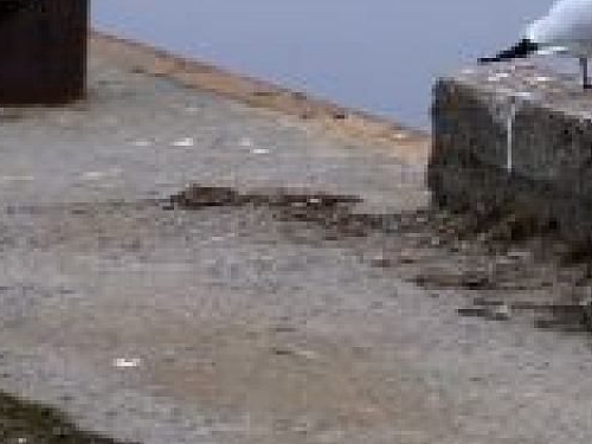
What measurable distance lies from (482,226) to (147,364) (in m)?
1.85

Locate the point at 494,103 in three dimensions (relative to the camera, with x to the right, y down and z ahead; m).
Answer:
(0.59, -0.35, 7.49)

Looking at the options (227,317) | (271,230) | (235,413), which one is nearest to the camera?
(235,413)

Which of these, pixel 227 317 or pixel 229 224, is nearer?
pixel 227 317

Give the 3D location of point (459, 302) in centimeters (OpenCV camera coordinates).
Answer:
(45, 22, 680)

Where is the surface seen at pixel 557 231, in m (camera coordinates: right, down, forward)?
(0.76, 0.03, 7.25)

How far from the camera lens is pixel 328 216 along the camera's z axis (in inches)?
318

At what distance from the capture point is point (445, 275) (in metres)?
7.15

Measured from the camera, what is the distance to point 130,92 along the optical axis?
1053cm

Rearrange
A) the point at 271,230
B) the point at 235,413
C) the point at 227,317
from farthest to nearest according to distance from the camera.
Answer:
the point at 271,230 → the point at 227,317 → the point at 235,413

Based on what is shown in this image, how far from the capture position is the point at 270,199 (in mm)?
8297

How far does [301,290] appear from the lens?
6.93 metres

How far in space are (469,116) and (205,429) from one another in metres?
2.45

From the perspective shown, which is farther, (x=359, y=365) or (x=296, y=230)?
(x=296, y=230)

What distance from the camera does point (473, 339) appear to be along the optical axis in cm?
638

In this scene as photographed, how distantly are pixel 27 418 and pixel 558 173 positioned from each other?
2234 millimetres

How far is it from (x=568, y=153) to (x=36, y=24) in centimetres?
342

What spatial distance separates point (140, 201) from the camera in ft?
27.2

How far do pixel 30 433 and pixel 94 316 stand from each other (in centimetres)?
116

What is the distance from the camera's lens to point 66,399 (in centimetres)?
568

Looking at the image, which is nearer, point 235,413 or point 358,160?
point 235,413

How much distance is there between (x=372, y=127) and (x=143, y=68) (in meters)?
1.63

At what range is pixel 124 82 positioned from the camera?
10827 mm
